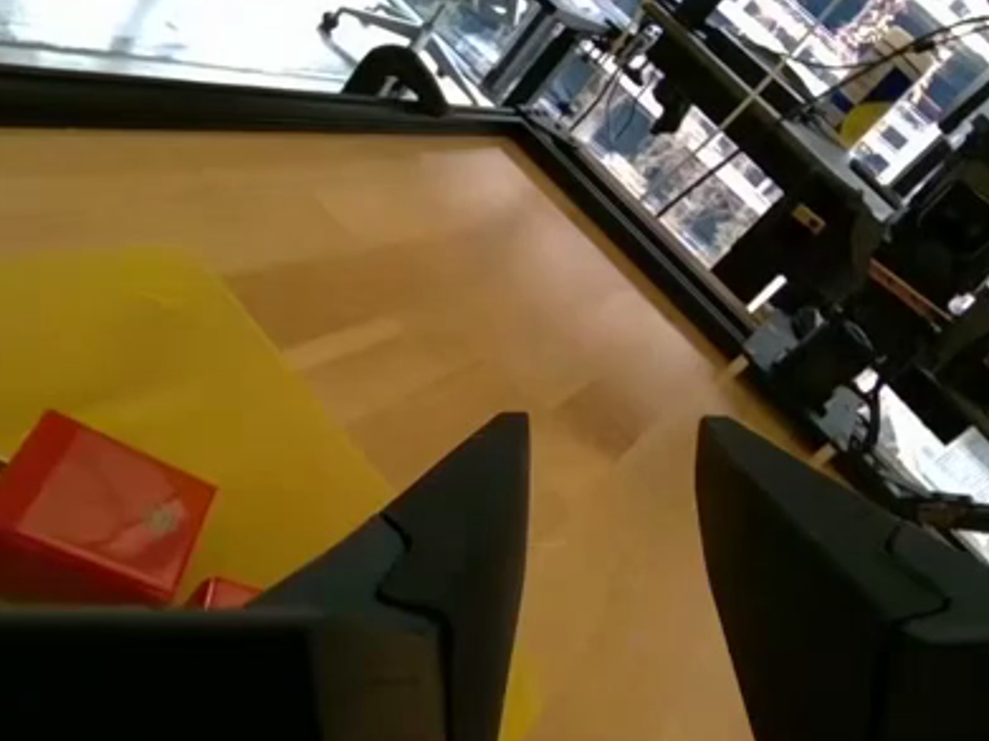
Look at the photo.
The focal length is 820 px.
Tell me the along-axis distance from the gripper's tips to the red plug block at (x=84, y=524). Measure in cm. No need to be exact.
The red plug block at (x=84, y=524) is 9 cm ahead.

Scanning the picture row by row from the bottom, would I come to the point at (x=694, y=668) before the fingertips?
Yes.

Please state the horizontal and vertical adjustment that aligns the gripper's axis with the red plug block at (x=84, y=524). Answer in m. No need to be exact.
To center the red plug block at (x=84, y=524) on the tool axis, the gripper moves 0.13 m to the left and 0.08 m down.

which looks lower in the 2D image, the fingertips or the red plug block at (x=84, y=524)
The red plug block at (x=84, y=524) is lower in the 2D image.

